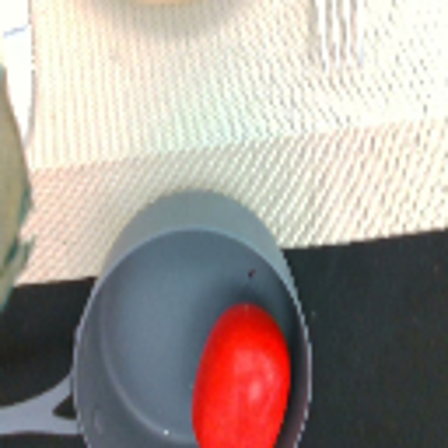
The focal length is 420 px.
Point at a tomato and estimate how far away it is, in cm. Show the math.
Pixel: (243, 376)
Endpoints: (197, 376), (288, 376)
Apparent size = 288 - 197 = 91 px
True size ≈ 4.6 cm
Depth = focal length × true size / apparent size = 420 × 4.6 / 91 = 21.2 cm
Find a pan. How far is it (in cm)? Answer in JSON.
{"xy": [148, 316], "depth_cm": 23.1}
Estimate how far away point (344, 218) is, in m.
0.217
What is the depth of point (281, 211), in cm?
21.7
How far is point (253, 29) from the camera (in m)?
0.198
